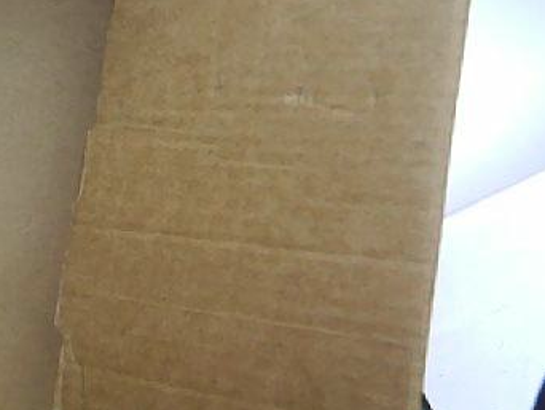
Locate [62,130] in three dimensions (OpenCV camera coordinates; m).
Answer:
(-0.073, -0.026, 0.270)

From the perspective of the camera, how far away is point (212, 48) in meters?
0.214

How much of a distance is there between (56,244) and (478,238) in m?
0.164

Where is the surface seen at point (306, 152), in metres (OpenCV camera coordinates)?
(0.009, -0.013, 0.198)

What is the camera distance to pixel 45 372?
265 mm

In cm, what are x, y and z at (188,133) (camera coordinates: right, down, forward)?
(-2.3, -2.0, 21.3)

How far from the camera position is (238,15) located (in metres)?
0.213

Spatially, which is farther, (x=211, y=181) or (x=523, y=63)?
(x=523, y=63)

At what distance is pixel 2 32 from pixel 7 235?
0.070m

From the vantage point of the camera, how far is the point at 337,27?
201 mm

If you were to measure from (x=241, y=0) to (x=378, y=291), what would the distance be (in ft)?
0.284

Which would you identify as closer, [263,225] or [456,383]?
[263,225]

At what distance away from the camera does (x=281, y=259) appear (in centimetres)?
19.6

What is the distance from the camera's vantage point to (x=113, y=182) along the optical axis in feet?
0.723

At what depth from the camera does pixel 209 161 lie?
0.209 m

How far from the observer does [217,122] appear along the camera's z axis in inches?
8.28

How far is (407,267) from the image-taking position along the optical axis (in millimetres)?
184

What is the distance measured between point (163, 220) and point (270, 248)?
3.3cm

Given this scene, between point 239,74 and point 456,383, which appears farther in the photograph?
point 456,383

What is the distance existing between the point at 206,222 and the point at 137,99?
0.043m

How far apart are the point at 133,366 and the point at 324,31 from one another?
0.331 feet
